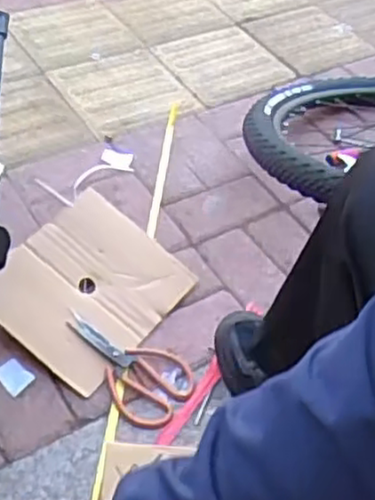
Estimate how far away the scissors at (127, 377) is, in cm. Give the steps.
Opposite edges: (66, 324), (194, 379)
Real span across the line of sight: about 19.1 cm
Span in pixels = sqrt((194 - 66)^2 + (379 - 324)^2) = 139 px
Focal length: about 710 px
Distance = focal length * real span / span in pixels = 710 * 19.1 / 139 = 97.6 cm
